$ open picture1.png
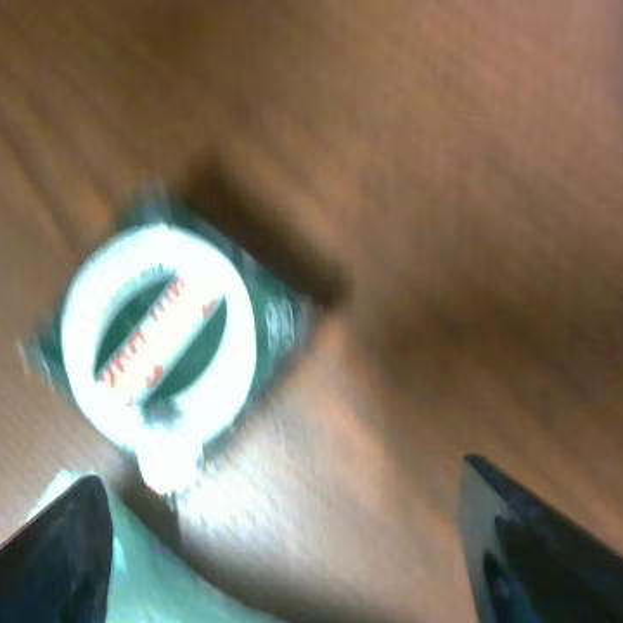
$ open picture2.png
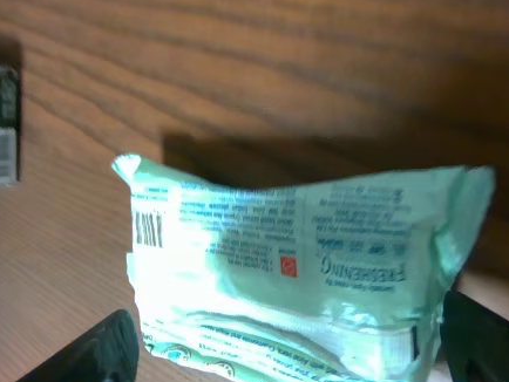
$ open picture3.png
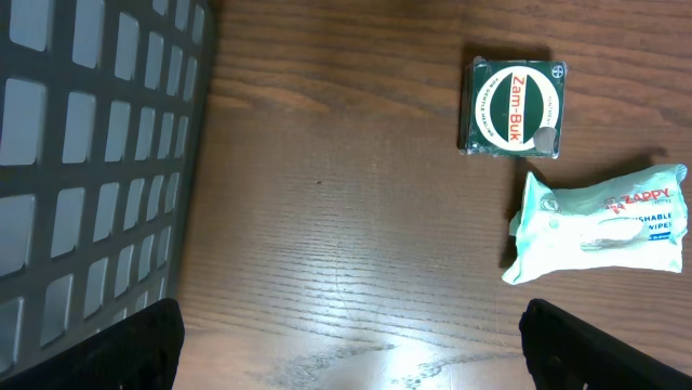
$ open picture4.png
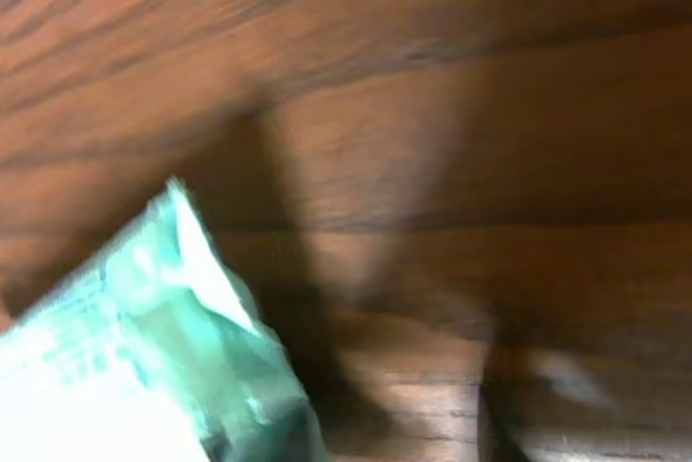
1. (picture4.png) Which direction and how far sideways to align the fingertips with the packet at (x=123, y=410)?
Best guess: 5.1 cm to the left.
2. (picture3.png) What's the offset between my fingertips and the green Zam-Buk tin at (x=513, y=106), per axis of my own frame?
11.1 cm to the right, 2.3 cm up and 16.5 cm forward in the hand's frame.
